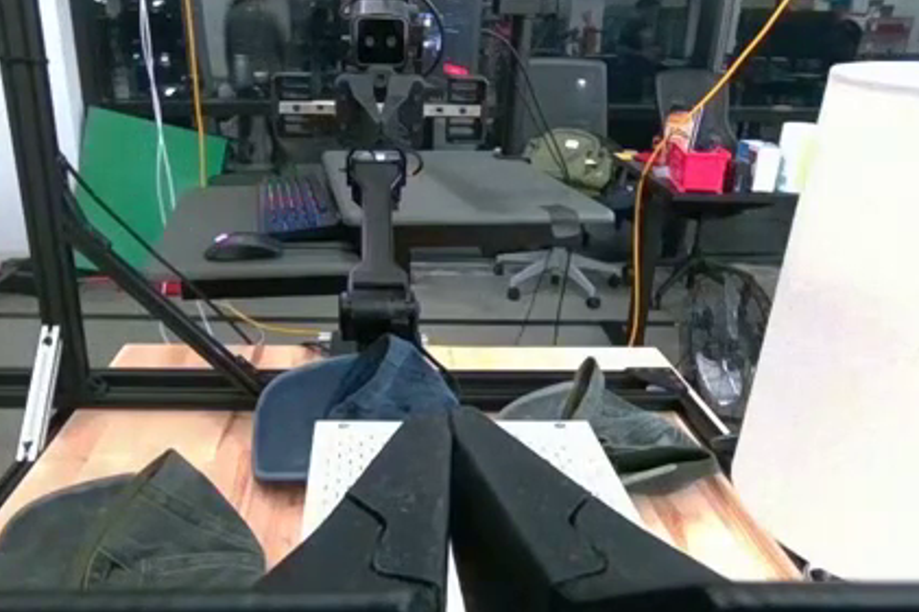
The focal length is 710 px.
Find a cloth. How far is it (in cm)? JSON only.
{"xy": [147, 532], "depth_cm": 58.8}
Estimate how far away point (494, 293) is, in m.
3.50
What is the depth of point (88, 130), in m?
3.58
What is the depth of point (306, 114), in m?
0.60
